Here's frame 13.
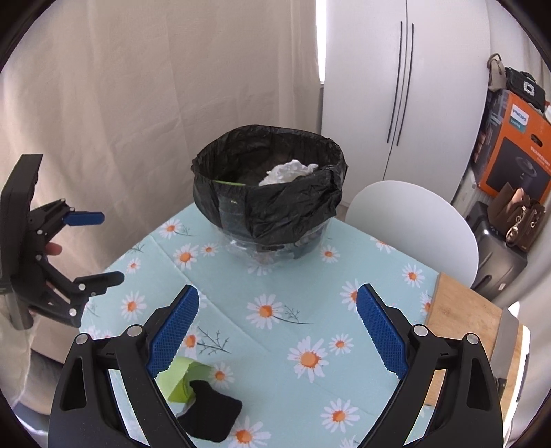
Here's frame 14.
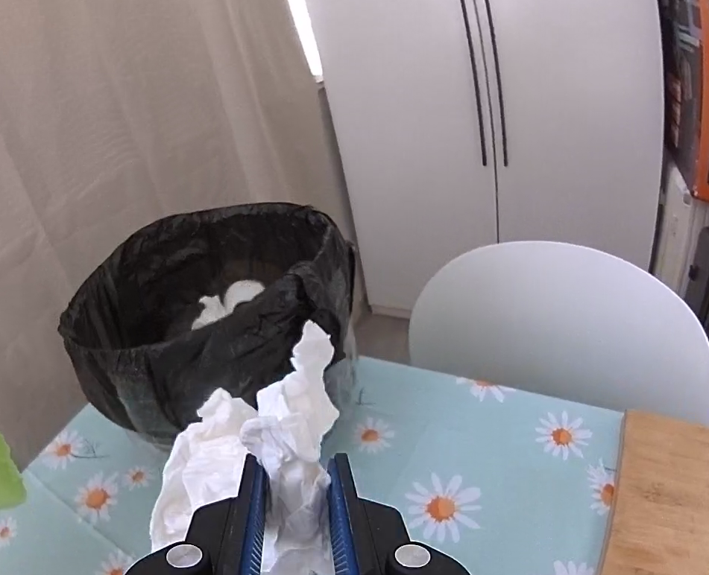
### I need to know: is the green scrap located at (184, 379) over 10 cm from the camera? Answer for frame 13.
yes

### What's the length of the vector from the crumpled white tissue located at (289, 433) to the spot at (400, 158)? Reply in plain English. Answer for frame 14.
Close to 136.3 cm.

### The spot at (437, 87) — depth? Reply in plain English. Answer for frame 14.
121.3 cm, roughly.

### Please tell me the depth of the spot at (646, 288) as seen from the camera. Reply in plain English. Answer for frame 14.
Around 44.3 cm.

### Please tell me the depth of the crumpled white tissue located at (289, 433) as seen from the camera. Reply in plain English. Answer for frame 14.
11.3 cm from the camera.

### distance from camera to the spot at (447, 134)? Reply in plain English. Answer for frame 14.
128.1 cm from the camera.

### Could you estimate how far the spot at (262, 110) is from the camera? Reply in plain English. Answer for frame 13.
The spot at (262, 110) sits about 84.5 cm away.

